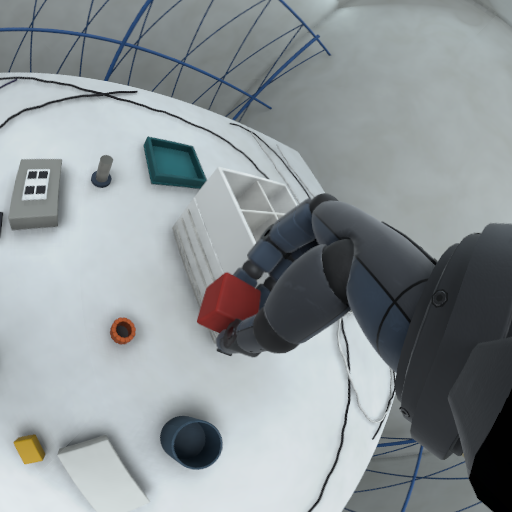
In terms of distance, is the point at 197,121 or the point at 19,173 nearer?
the point at 19,173

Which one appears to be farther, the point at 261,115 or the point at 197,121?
the point at 261,115

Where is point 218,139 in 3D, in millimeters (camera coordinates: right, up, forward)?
(-126, 390, 677)

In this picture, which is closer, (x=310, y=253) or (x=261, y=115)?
(x=310, y=253)

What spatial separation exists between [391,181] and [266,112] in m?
1.188

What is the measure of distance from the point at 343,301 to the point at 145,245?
0.342 m

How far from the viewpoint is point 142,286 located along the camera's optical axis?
0.304m

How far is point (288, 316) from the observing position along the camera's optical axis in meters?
0.078

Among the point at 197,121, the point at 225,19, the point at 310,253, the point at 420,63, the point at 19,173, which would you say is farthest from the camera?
the point at 225,19

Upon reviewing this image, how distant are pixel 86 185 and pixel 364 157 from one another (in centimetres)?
142.7

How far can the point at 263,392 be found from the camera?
348 mm

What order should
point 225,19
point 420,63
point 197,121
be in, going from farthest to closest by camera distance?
point 225,19 → point 420,63 → point 197,121

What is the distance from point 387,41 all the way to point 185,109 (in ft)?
5.218

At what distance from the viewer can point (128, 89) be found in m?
0.488

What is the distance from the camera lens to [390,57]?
2.988 ft

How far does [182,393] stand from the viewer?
0.263m

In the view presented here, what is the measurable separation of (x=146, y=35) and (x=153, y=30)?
0.060 m

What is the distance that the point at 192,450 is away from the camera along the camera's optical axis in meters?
0.219

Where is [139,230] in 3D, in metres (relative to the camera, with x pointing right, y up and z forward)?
(-0.196, 0.043, 0.342)

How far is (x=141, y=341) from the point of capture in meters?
0.264

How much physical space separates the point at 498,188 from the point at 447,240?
47.1 centimetres

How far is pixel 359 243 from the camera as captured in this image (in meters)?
0.066

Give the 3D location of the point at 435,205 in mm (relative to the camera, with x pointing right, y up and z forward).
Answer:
(1014, 285, 964)
